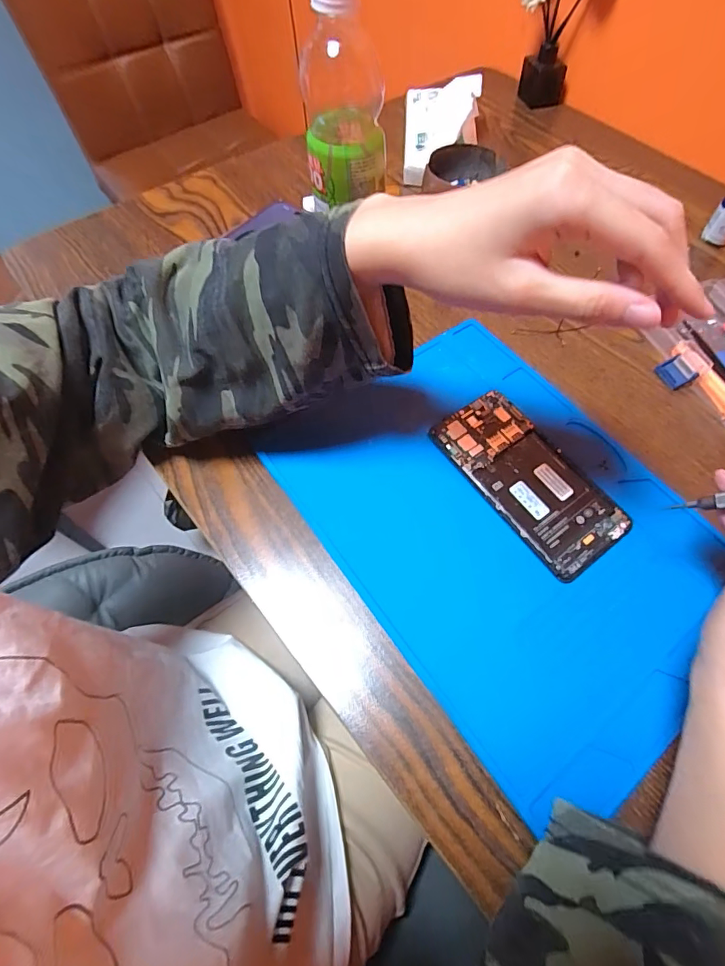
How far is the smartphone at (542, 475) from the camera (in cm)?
34.6
